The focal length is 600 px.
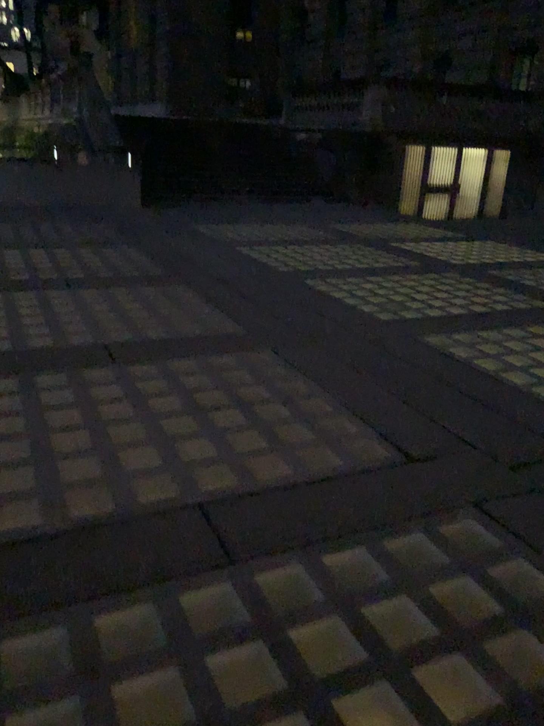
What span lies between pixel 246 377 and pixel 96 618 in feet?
7.07

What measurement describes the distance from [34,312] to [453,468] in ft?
11.3

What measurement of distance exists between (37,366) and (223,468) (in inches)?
65.8

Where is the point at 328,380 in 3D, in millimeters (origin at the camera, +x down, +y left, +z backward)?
(163, -378, -3951)

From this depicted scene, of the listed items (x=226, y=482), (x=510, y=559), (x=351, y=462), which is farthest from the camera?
(x=351, y=462)

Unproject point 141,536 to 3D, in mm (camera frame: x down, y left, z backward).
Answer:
(684, 489, -2285)

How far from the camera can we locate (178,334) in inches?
180

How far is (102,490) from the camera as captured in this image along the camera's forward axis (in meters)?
2.57

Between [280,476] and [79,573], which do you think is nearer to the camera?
[79,573]

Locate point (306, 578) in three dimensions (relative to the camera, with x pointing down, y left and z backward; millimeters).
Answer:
(782, -123, -2115)

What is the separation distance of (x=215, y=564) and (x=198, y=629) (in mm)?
298

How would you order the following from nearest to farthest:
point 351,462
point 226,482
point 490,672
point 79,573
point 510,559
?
point 490,672
point 79,573
point 510,559
point 226,482
point 351,462

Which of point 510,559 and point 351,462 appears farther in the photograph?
point 351,462

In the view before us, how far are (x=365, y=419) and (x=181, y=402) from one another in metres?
1.06

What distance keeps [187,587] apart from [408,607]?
2.46 feet

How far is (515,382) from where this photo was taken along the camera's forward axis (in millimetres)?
4102

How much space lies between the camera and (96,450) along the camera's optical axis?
2883 millimetres

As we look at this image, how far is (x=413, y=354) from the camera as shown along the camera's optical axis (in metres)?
4.58

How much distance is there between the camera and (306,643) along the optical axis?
1846 mm

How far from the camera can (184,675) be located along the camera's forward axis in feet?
5.60

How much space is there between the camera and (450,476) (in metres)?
2.85

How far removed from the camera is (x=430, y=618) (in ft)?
6.52
